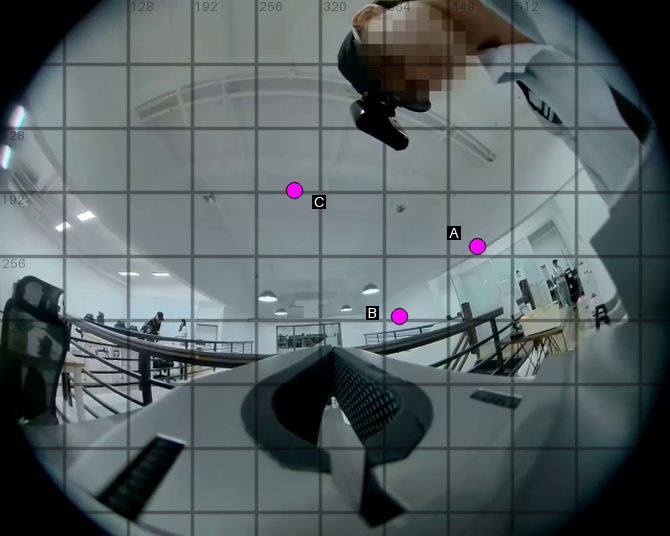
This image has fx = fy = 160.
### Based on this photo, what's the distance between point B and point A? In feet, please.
Just about 12.2 feet.

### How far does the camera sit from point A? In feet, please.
Estimated at 8.0 feet.

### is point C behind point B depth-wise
No.

